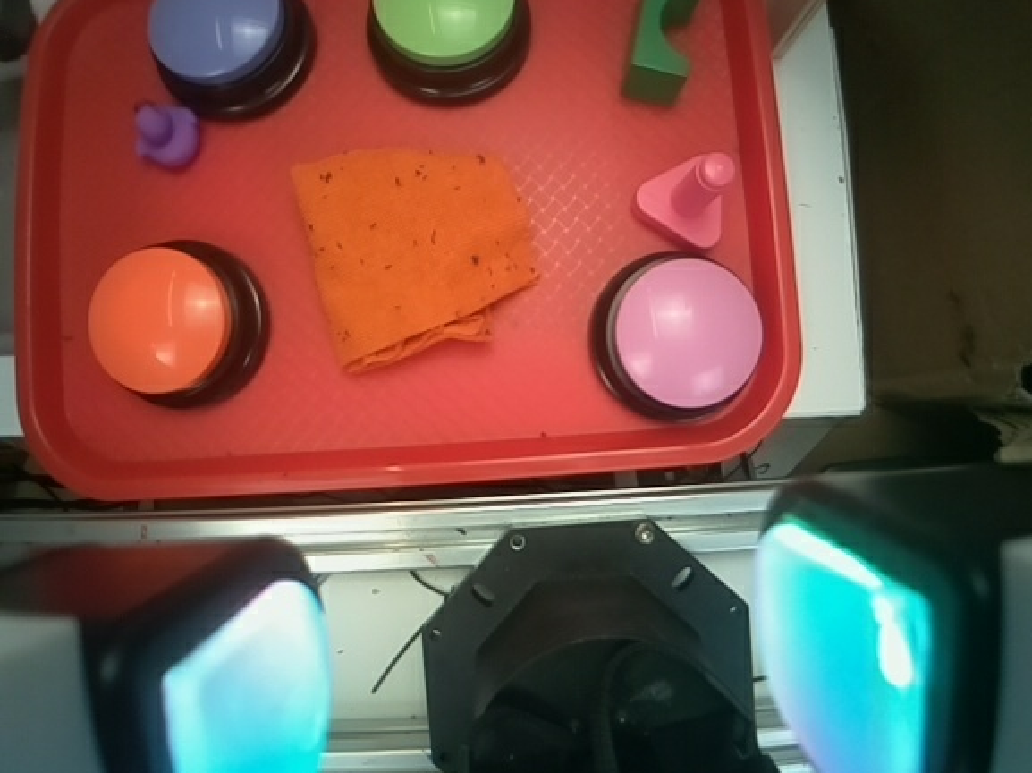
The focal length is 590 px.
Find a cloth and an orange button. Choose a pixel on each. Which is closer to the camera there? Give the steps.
Cloth: at (414, 253), depth ≈ 29.4 cm
Orange button: at (167, 322), depth ≈ 25.9 cm
Depths: 25.9 < 29.4
Answer: orange button
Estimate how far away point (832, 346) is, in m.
0.312
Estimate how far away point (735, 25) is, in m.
0.304
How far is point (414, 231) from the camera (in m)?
0.295
